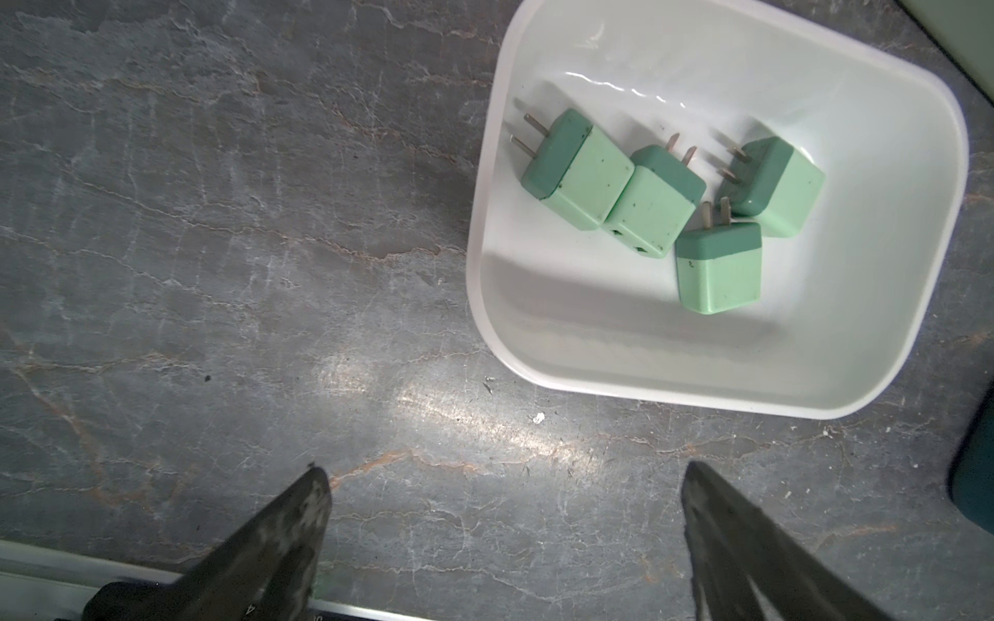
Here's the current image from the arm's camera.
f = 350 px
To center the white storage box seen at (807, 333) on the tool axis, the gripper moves 8.0 inches to the right and 1.2 inches down.
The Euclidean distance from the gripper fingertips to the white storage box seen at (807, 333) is 9.6 inches.
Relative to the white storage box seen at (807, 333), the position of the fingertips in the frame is lower.
